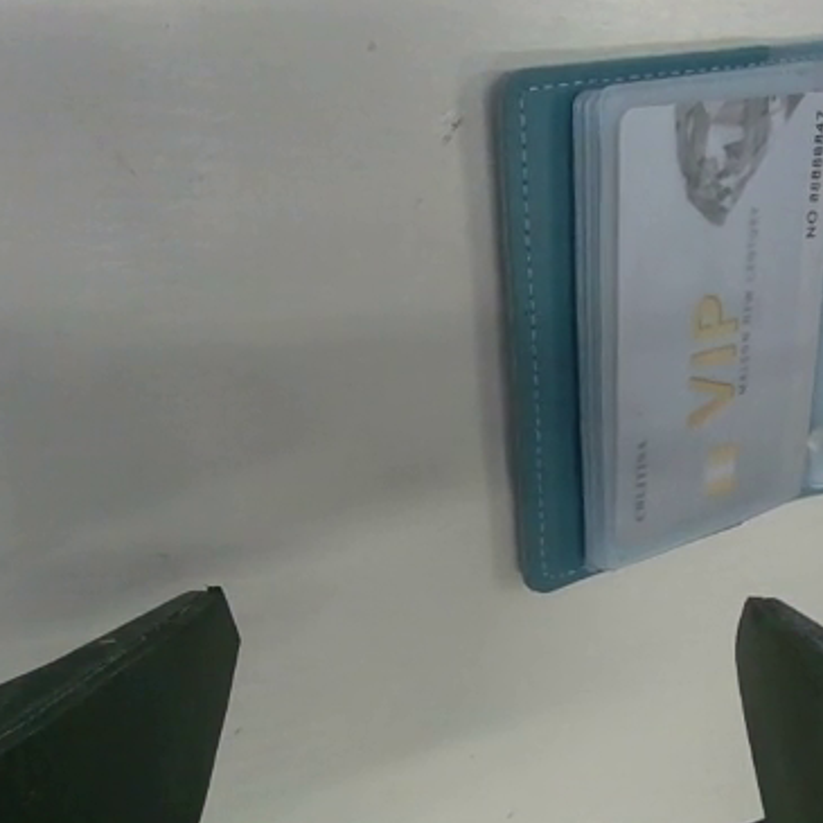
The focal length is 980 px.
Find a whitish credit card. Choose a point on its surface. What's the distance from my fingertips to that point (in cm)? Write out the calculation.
Where the fingertips would meet: pixel (487, 612), depth ≈ 14.9 cm
Whitish credit card: pixel (727, 163), depth ≈ 18.2 cm
Ahead = object depth - fingertip depth = 18.2 - 14.9 = 3.3 cm
Right of the fingertips ≈ 4.4 cm
Down from the fingertips ≈ -8.0 cm
Total distance = √(ahead² + right² + down²) = √(3.3² + 4.4² + (-8.0)²) = 9.7 cm
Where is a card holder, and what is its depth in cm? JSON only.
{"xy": [801, 222], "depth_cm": 19.7}
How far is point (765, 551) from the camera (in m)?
0.25
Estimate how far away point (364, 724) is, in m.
0.21
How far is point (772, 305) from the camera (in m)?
0.20
